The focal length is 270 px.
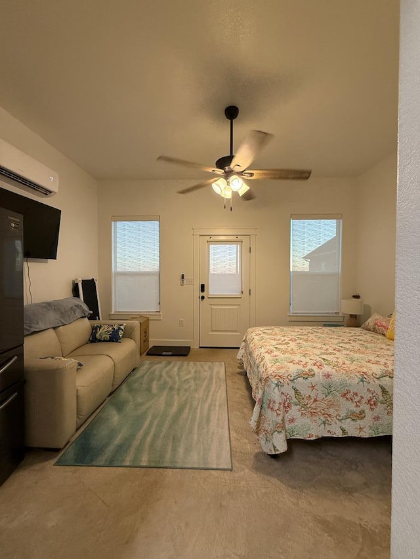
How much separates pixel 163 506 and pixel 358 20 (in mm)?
3166

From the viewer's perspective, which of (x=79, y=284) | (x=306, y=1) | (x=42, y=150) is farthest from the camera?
(x=79, y=284)

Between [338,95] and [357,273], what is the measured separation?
2925 mm

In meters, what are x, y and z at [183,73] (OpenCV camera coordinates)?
(-0.21, -1.63, 2.12)

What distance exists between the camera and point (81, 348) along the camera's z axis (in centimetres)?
307

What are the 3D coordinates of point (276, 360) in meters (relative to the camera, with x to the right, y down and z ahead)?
(0.53, 0.65, 2.14)

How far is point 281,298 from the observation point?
4.60 metres

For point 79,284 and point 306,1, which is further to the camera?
point 79,284

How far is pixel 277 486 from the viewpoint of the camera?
1.68m

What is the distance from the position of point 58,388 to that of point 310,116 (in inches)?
131

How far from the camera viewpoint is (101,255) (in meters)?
4.70

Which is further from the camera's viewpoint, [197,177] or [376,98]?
[197,177]

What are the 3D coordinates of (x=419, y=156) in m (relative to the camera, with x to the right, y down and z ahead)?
(0.50, -0.29, 0.63)

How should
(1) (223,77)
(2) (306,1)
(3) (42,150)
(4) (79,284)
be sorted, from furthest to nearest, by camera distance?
1. (4) (79,284)
2. (3) (42,150)
3. (1) (223,77)
4. (2) (306,1)

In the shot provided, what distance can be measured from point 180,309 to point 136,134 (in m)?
2.74

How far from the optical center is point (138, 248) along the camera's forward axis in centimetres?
472

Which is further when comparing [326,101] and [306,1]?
[326,101]

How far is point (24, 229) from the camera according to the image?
2859 mm

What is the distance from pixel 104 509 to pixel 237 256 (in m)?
3.72

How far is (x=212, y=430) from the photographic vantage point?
223 centimetres

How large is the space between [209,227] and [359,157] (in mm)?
2406

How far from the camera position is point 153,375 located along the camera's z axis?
3.38 m

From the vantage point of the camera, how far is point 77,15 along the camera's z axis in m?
1.66
